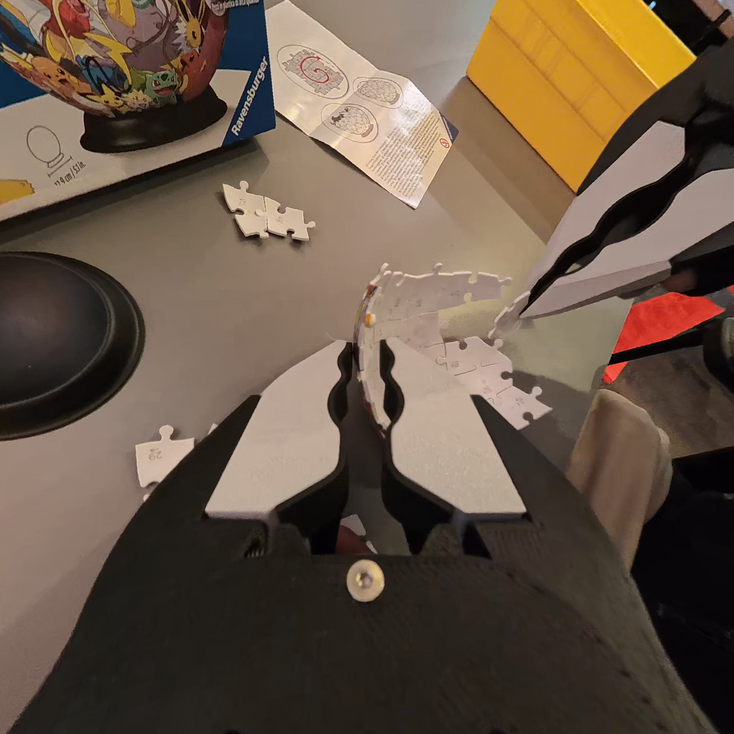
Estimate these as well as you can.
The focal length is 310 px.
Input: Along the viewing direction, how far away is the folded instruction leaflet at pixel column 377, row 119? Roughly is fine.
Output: 28 cm
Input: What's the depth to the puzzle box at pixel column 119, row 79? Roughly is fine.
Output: 14 cm
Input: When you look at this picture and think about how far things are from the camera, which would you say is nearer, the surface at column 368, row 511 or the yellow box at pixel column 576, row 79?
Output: The surface at column 368, row 511
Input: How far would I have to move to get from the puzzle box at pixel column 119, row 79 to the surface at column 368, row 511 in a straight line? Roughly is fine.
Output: 24 cm
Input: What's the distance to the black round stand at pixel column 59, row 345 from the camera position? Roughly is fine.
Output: 13 cm
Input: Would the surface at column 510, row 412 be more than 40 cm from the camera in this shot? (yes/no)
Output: No
